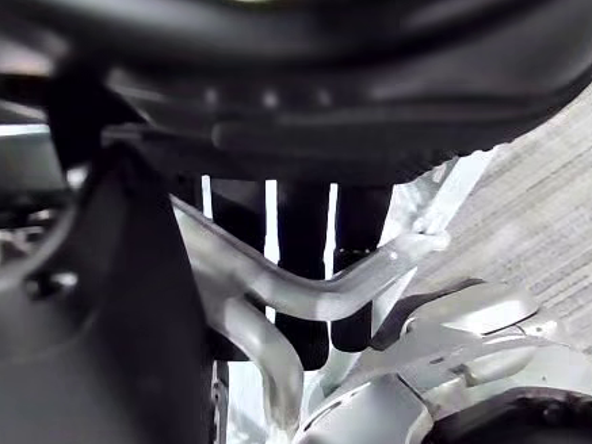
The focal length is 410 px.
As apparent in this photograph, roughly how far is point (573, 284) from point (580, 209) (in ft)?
0.38

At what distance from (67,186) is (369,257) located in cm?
7.4

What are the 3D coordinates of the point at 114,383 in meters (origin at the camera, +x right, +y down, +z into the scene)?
(-0.023, 0.020, 0.052)

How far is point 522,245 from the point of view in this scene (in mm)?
609

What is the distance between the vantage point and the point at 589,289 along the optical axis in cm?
58.7

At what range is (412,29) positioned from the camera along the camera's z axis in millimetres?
47

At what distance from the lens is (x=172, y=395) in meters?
0.06

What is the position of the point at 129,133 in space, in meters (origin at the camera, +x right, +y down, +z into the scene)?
(-0.021, -0.011, 0.054)

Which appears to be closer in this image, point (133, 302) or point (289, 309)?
point (133, 302)

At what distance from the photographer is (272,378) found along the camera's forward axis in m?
0.09

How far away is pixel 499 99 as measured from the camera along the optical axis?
5.8cm

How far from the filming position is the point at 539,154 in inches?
23.77

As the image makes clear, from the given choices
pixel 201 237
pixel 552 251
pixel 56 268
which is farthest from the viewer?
pixel 552 251

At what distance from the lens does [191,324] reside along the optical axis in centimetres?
6.6

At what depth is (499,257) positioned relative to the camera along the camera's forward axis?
2.022ft

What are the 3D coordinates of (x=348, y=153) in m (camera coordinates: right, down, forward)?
(0.008, -0.010, 0.063)

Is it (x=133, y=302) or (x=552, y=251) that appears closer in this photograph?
(x=133, y=302)

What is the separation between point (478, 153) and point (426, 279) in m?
0.50

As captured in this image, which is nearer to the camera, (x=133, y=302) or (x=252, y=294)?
(x=133, y=302)

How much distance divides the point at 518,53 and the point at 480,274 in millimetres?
635

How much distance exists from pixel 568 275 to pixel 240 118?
2.265 feet

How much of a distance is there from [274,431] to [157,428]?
0.05 metres

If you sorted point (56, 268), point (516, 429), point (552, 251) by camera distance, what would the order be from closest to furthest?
point (56, 268), point (516, 429), point (552, 251)
